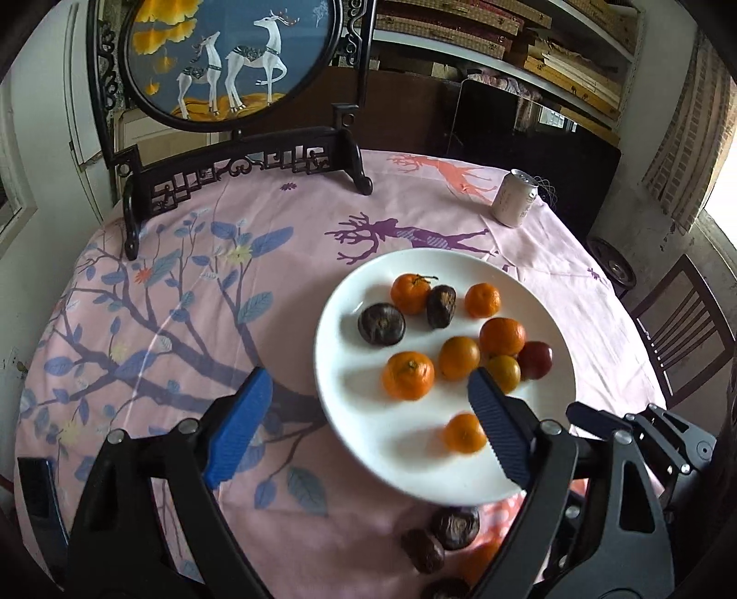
> After rotating the frame by 180°, which direction from the drink can seen at (515, 196), left or right, would you look to find the wrinkled dark passion fruit seen at (382, 325)?
Right
> Printing this photo line by line beginning at the top, would the drink can seen at (515, 196) start printing earlier than the wrinkled dark passion fruit seen at (382, 325)?
Yes
> If this photo were printed on thin paper and viewed through the back against a light, would the drink can seen at (515, 196) appear to the left or right of the wrinkled dark passion fruit seen at (382, 325)?
Left
> After exchanging the positions of the wrinkled dark passion fruit seen at (382, 325) and the drink can seen at (515, 196), would the camera see the drink can seen at (515, 196) as the more distant of the two?
No
